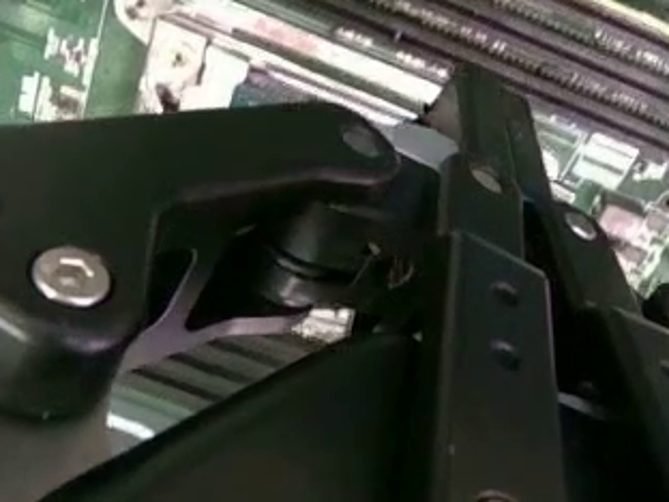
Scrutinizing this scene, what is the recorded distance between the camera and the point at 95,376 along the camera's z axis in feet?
0.25

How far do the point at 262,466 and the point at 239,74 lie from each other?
0.12 m

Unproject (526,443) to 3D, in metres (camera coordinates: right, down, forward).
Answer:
(0.017, 0.017, 0.075)

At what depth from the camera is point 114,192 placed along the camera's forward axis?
0.09 m

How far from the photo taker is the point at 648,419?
85mm

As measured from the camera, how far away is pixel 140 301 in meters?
0.08

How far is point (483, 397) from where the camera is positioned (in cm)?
7.7

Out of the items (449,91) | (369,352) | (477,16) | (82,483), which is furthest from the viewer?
(477,16)

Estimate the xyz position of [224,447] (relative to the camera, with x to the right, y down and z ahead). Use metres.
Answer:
(-0.009, 0.016, 0.072)

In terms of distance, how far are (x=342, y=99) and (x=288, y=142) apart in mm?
78

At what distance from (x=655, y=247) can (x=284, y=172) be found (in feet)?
0.41

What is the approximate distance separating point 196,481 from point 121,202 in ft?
0.10

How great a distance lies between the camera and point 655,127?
0.17m

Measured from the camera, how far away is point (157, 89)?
19.1cm

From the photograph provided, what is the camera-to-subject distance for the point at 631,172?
18.7 cm

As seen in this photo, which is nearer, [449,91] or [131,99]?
[449,91]

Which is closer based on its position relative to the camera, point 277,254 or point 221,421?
point 221,421

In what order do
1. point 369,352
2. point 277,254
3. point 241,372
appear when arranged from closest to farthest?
point 369,352, point 277,254, point 241,372

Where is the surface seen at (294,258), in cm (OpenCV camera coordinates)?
(-0.5, 0.1, 11.2)

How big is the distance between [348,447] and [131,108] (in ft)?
0.46

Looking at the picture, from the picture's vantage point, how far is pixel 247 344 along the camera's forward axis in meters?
0.23

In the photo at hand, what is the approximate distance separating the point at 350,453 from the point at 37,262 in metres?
0.03

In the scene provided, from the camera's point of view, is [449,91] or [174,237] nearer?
[174,237]
